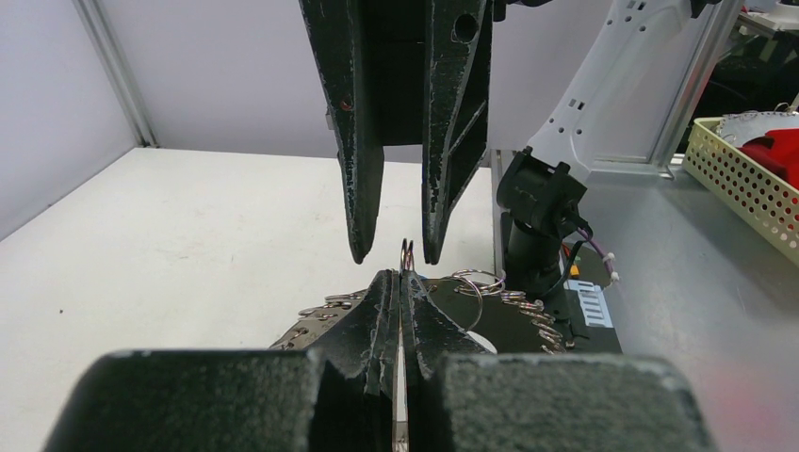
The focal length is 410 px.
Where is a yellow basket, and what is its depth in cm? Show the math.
Pixel: (756, 193)
Opposite edges: (732, 209), (766, 170)
Size in pixels = √((766 − 732)² + (209 − 170)²) = 52 px
Real size ≈ 7.1 cm
Distance from the camera = focal length × real size ÷ size in pixels = 410 × 7.1 ÷ 52 = 56.0 cm
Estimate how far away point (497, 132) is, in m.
0.737
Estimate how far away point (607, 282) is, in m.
0.502
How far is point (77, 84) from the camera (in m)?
0.680
